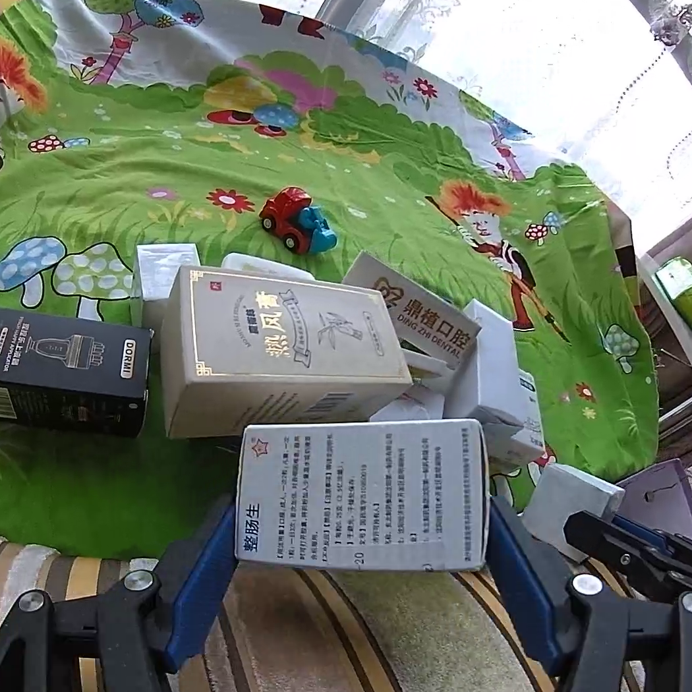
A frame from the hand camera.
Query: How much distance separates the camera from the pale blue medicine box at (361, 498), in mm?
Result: About 100 millimetres.
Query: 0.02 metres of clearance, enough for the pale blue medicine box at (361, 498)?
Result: No.
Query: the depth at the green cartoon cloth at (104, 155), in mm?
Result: About 254 millimetres.
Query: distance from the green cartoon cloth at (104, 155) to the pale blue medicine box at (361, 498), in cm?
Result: About 35.5 centimetres.
